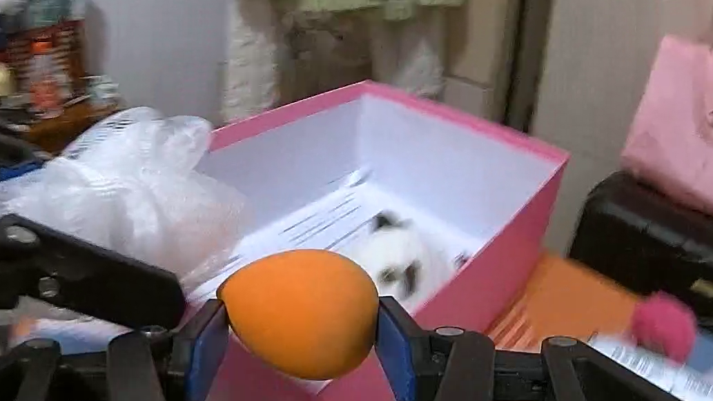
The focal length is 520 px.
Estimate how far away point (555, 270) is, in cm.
40.5
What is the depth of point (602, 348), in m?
0.278
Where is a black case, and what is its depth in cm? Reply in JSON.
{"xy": [633, 235], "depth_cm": 74.2}
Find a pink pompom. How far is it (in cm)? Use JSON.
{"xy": [664, 326], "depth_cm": 27.0}
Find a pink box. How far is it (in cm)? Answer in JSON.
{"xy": [315, 167], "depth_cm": 46.3}
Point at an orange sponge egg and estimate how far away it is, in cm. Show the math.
Pixel: (304, 310)
Edge pixels: (244, 343), (373, 284)
Apparent span = √((373 - 244)² + (343 - 284)²) = 142 px
True span ≈ 3.8 cm
Distance from the camera = focal length × true span / apparent span = 520 × 3.8 / 142 = 13.9 cm
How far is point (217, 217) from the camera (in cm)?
15.1
